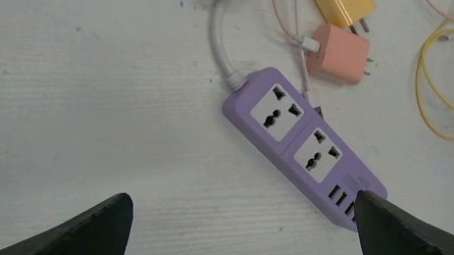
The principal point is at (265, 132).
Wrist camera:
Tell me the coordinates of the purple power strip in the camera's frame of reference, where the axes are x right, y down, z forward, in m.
(0.030, 0.012, 0.304)

